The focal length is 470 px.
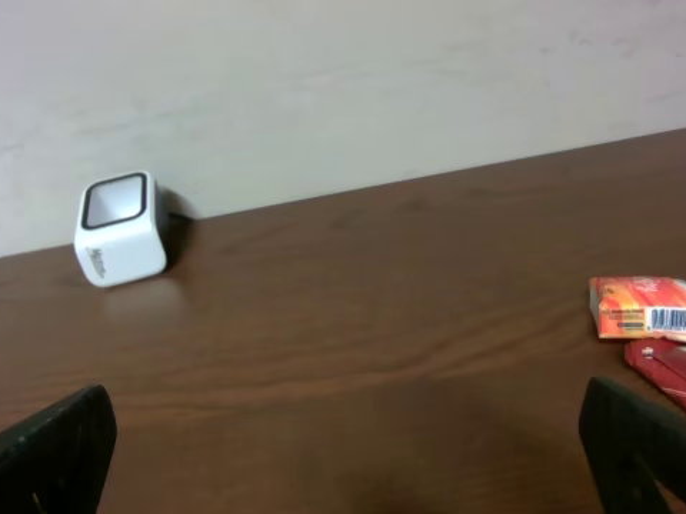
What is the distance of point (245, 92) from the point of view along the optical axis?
533 mm

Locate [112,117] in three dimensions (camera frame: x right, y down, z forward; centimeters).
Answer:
(-27.2, -16.4, 54.1)

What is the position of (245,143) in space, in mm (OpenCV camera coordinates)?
(-119, -138, 564)

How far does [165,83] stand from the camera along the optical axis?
0.52m

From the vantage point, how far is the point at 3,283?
1.847ft

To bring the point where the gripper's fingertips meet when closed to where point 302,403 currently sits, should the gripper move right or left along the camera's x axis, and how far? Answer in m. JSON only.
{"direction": "left", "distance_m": 0.027}

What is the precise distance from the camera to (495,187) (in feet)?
1.77

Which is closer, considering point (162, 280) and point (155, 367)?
point (155, 367)

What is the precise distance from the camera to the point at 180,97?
0.53 meters

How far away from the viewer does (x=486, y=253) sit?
42.9 centimetres

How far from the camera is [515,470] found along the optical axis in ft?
0.82

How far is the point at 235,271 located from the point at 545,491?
345 mm

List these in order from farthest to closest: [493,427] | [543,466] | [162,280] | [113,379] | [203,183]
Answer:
1. [203,183]
2. [162,280]
3. [113,379]
4. [493,427]
5. [543,466]

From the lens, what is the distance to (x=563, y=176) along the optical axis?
1.744 ft

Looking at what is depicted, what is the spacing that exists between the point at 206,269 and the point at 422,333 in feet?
0.85

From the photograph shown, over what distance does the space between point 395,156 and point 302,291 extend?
0.24 metres

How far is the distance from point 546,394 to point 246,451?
0.19 metres

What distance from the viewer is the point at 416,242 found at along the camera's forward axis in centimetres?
46.9

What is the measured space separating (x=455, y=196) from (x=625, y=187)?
175 millimetres

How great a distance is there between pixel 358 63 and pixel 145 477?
17.72 inches

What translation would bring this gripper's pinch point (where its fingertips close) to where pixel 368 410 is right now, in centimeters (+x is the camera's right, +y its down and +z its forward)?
(1.7, 6.6, 20.9)

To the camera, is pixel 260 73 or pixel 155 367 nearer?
pixel 155 367

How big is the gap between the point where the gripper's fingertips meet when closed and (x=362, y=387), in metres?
0.23

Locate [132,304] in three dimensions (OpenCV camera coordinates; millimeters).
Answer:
(-213, 48, 466)

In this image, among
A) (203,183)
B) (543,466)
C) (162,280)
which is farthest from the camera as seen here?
(203,183)

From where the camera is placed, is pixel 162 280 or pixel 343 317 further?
pixel 162 280

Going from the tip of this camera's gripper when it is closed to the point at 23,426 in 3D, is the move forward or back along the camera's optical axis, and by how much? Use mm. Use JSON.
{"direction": "back", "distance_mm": 21}
